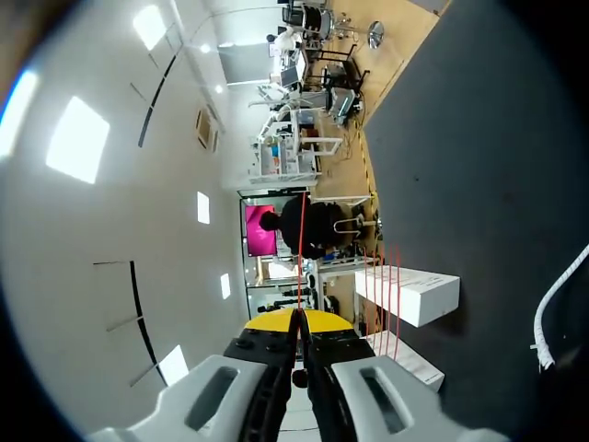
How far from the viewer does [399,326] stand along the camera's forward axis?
44.1cm

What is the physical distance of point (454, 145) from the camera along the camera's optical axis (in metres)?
0.241

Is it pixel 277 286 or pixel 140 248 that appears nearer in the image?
pixel 140 248

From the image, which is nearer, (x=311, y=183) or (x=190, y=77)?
(x=190, y=77)

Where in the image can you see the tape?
(301, 239)

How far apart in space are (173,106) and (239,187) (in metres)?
2.843

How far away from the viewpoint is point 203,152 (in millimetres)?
3513

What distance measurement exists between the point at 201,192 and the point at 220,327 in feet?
9.654

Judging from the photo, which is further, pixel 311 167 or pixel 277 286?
pixel 277 286

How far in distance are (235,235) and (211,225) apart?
1.917 m

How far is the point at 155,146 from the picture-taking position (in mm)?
1812

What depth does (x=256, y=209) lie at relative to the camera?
2280 millimetres

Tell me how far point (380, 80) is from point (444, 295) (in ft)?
6.956

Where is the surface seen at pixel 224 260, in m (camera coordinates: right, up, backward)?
(-1.911, -0.880, -4.615)

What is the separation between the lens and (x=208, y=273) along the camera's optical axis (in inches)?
139.84

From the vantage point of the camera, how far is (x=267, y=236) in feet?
7.635

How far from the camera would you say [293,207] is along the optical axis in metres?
1.752

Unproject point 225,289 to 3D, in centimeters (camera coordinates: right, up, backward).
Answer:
(-185.9, -160.2, -441.5)
